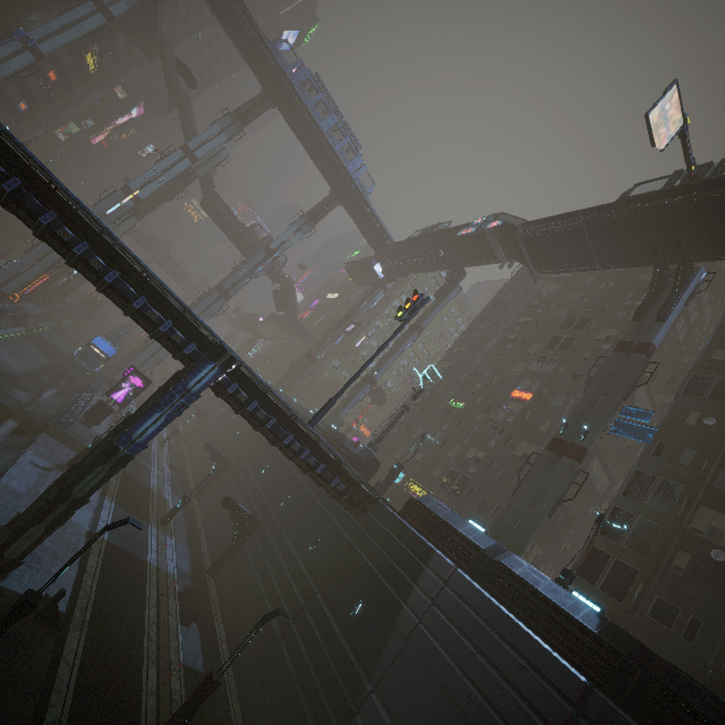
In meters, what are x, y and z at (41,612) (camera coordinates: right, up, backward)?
(-11.98, -9.32, -13.52)

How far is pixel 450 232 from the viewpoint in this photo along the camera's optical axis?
45094 millimetres

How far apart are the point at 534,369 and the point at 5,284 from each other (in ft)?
190

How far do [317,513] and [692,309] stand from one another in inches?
1831

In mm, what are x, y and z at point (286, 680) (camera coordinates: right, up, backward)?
(-3688, -15326, -17484)

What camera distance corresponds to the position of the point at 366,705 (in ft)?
48.2

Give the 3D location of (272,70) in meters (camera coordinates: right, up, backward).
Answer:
(-11.18, 36.21, -45.00)

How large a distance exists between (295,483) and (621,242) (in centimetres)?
3152

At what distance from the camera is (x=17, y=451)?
71.7ft

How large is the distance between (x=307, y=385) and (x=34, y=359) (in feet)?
134

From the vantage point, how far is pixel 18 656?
12.1 meters

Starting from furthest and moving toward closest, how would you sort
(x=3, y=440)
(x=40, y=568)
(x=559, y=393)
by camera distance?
1. (x=559, y=393)
2. (x=3, y=440)
3. (x=40, y=568)

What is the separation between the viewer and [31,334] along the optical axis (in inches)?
1698

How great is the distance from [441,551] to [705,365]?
2426 cm

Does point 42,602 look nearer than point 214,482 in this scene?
Yes

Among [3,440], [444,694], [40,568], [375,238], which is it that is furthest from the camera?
[375,238]

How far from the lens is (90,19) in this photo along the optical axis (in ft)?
132

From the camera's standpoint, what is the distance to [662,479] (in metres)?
23.0

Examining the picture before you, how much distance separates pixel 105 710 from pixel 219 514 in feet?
66.7

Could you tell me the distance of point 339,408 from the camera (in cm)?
4253

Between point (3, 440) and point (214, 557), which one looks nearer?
point (3, 440)

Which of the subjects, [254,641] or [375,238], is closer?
[254,641]

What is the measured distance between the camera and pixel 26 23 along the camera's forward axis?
4641cm
